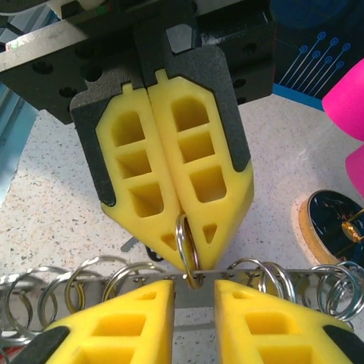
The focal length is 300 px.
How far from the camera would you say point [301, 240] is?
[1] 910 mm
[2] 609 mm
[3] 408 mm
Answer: 3
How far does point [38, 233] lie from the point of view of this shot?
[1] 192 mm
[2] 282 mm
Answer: 2
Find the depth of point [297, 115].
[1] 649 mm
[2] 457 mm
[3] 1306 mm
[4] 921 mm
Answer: 1
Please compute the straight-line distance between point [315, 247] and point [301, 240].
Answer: 20 mm
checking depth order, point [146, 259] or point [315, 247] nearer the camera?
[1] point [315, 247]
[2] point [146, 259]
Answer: 2
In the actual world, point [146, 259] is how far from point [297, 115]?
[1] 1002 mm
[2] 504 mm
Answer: 2
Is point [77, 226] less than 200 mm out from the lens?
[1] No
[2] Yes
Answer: 1
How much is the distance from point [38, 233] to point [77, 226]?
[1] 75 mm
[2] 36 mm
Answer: 2
